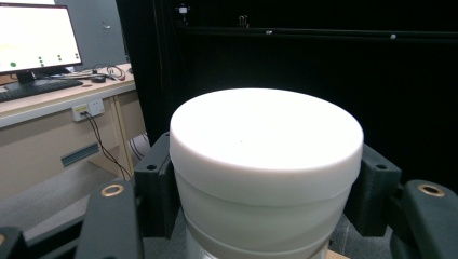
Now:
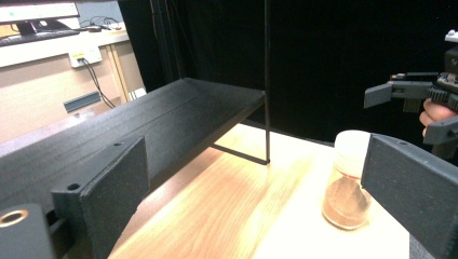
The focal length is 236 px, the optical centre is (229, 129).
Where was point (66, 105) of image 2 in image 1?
[63, 159]
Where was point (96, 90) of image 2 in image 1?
[96, 141]
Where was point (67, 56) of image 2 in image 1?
[70, 110]
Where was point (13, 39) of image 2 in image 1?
[13, 92]
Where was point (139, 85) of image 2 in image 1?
[139, 133]
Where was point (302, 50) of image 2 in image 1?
hidden
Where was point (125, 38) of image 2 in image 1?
[130, 88]
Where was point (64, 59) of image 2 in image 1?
[66, 113]
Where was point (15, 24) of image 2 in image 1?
[15, 73]
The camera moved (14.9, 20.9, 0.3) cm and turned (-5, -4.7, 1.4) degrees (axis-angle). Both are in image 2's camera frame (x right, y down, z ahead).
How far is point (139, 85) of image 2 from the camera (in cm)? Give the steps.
In image 1: (139, 133)
Lens distortion: small
Corrected for the turn = (139, 133) rotated by (5, 4.7, -1.4) degrees = (160, 114)
Disparity in y = 114 - 85 = 29 px
Pixels from centre = 114 - 129 = -15 px
Depth = (focal length * move down - pixels from centre * move ahead) / disparity = (236 * 20.9 - (-15) * 0.3) / 29 = (4932.4 - (-4.5)) / 29 = 4936.9 / 29 = 170.2 cm
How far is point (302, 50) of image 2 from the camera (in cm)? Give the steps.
In image 1: hidden, so can't triangulate
Estimated depth ~ 107.3 cm
